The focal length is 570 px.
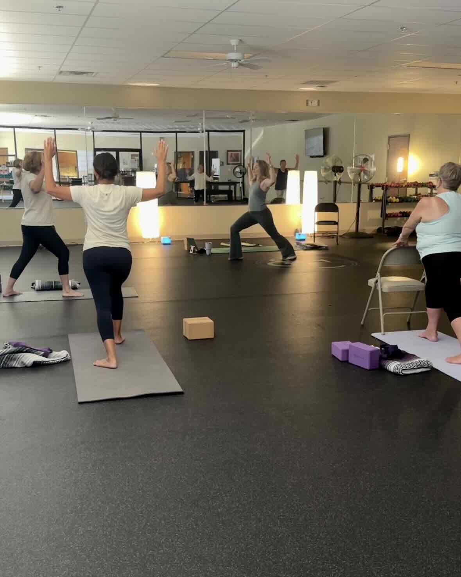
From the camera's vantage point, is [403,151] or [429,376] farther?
[403,151]

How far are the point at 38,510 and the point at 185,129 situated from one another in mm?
9610

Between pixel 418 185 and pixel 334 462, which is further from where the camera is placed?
pixel 418 185

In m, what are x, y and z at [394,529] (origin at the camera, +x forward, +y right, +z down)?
(2.23, 0.64, 0.94)

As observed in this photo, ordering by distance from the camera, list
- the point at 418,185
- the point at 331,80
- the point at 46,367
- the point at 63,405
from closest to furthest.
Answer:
the point at 63,405, the point at 46,367, the point at 331,80, the point at 418,185

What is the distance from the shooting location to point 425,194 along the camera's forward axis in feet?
41.1

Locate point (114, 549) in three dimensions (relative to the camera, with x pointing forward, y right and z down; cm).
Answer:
(210, -42, 96)

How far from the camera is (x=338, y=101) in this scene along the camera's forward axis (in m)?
11.6

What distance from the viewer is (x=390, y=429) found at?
312cm

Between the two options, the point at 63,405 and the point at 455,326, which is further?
the point at 455,326

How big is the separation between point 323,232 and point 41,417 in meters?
9.29

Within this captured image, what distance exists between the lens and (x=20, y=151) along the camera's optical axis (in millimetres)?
10148

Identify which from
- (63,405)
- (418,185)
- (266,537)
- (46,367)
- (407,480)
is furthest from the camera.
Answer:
(418,185)

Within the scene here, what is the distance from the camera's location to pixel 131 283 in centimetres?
701

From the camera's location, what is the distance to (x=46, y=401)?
3451mm

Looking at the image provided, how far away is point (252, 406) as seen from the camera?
11.2 ft

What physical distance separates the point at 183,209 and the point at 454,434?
8.85 metres

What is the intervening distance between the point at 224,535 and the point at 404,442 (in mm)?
1222

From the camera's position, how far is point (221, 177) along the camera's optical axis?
11.3 meters

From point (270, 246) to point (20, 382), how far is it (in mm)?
6852

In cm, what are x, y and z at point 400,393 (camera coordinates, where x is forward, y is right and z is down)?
(361, 107, 66)

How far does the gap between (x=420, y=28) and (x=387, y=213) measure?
652 cm

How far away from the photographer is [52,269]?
7988 mm
